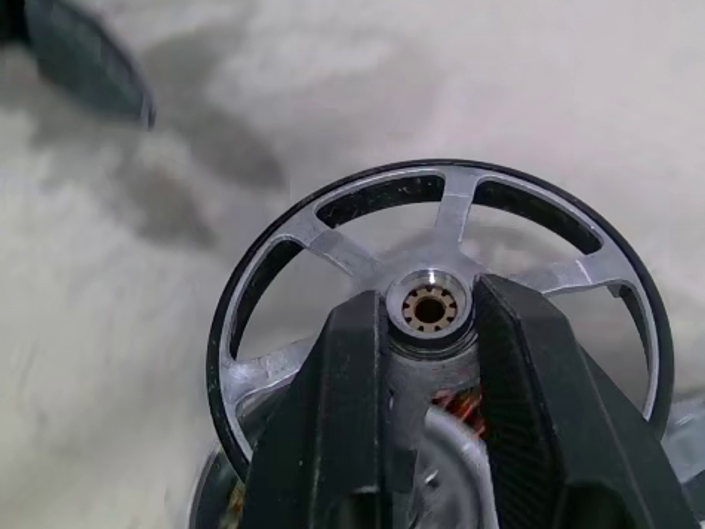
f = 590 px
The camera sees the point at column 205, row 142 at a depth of 29 cm.
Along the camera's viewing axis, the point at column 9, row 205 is 28 cm out.
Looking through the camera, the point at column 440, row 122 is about 28 cm away.
